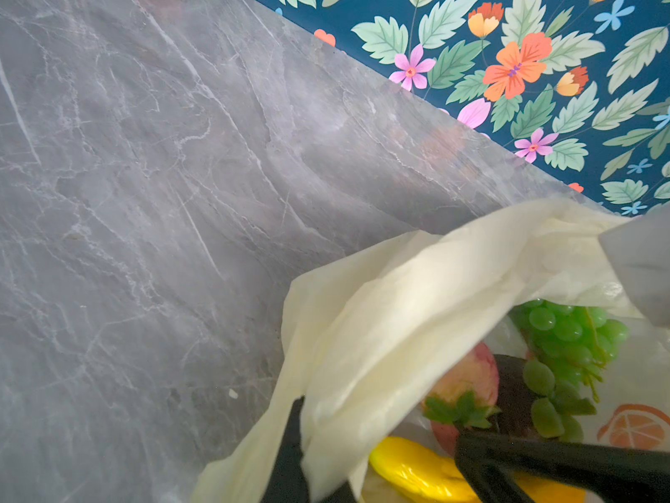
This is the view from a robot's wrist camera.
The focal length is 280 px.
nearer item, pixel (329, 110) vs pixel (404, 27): pixel (329, 110)
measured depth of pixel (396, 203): 29.6 centimeters
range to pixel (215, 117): 23.8 centimeters
